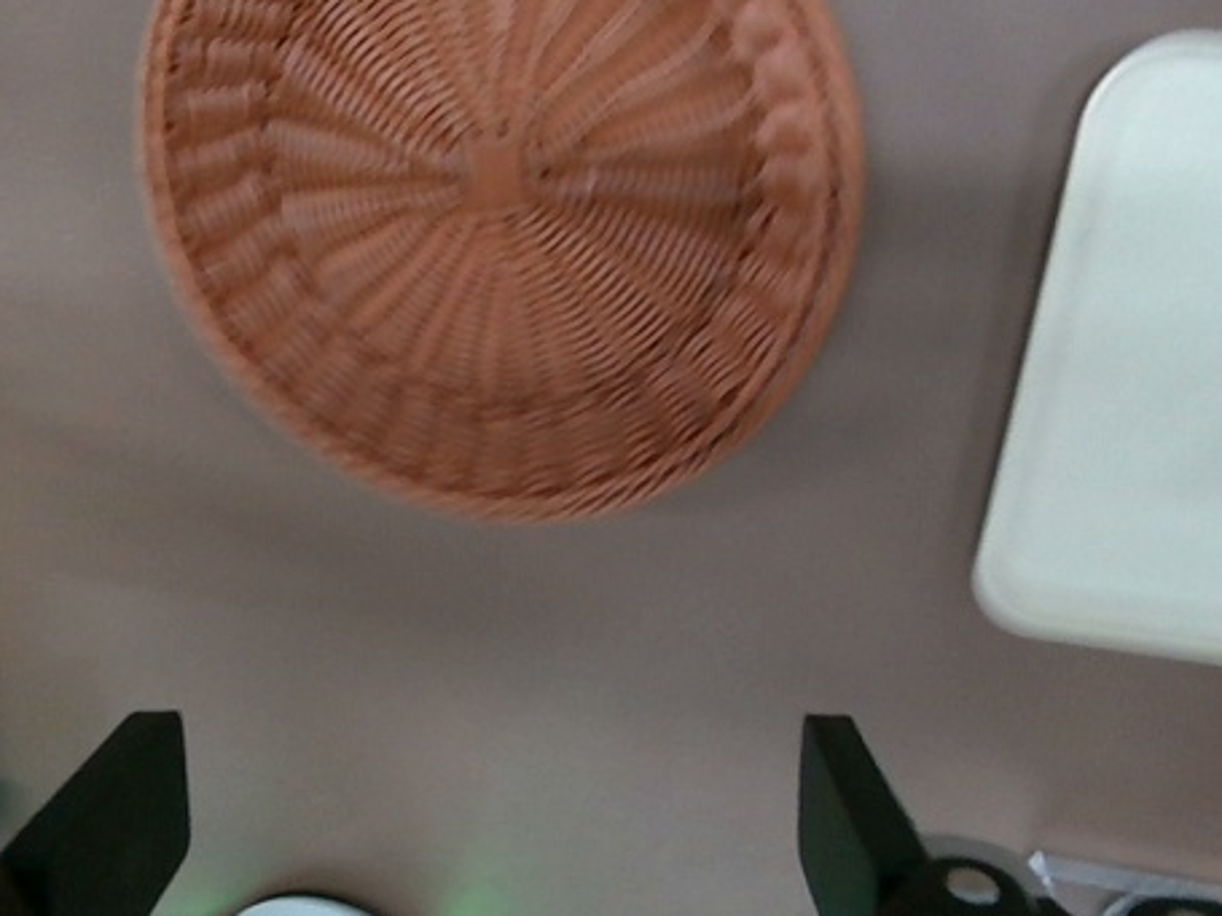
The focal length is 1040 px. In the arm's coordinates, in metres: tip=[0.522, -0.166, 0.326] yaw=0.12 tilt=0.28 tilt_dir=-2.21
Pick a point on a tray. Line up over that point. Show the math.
Tray: at (1217, 350)
Going straight down, the gripper lands at: (686, 260)
Gap right in the image ≈ 0.221 m
Gap up in the image ≈ -0.034 m
Image right, in the arm's axes = (cos(yaw), sin(yaw)) = (cos(0.12), sin(0.12)) = (0.993, 0.120)
Image up, in the arm's axes = (-sin(yaw), cos(yaw)) = (-0.120, 0.993)
Move = gap right × image right + gap up × image up = 0.221 × (0.993, 0.120) + (-0.034) × (-0.120, 0.993) = (0.224, -0.007) m
New position = tip + move = (0.522, -0.166) + (0.224, -0.007) = (0.746, -0.173) m
Distance to move = √(0.224² + (-0.007)²) = 0.224 m
Lined up already (within 0.02 m)? 0.224 ≥ 0.02, so no
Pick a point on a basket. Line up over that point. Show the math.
Basket: at (492, 138)
Going straight down, the gripper lands at: (686, 260)
Gap right in the image ≈ -0.084 m
Gap up in the image ≈ 0.049 m
Image right, in the arm's axes = (cos(yaw), sin(yaw)) = (cos(0.12), sin(0.12)) = (0.993, 0.120)
Image up, in the arm's axes = (-sin(yaw), cos(yaw)) = (-0.120, 0.993)
Move = gap right × image right + gap up × image up = -0.084 × (0.993, 0.120) + 0.049 × (-0.120, 0.993) = (-0.089, 0.039) m
New position = tip + move = (0.522, -0.166) + (-0.089, 0.039) = (0.433, -0.127) m
Distance to move = √((-0.089)² + 0.039²) = 0.097 m
Lined up already (within 0.02 m)? 0.097 ≥ 0.02, so no
